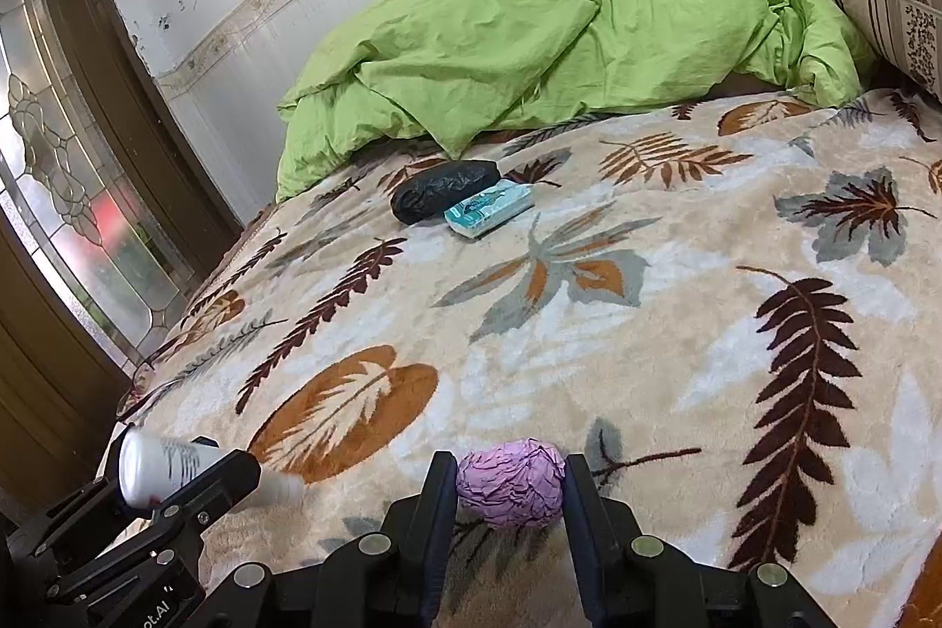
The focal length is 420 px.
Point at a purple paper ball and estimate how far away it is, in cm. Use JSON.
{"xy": [511, 481], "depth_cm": 11.4}
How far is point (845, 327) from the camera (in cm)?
17.3
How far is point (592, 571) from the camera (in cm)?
7.9
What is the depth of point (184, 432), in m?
0.315
